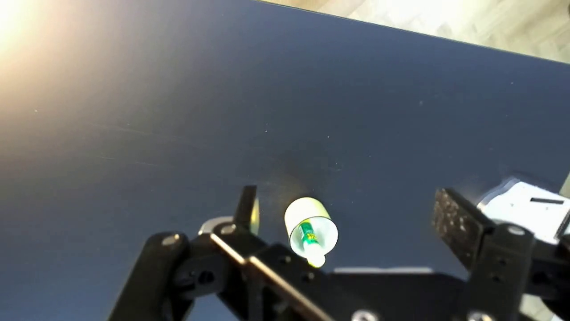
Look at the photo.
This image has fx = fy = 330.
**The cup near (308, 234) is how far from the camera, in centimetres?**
Around 62.7 cm

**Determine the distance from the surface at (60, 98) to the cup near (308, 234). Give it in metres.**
Around 0.485 m

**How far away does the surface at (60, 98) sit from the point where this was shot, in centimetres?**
Around 53.0 cm

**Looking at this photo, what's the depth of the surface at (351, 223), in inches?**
Around 28.2 in

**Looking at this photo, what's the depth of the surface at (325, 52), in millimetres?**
Around 569 mm

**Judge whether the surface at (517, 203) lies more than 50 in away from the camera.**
No

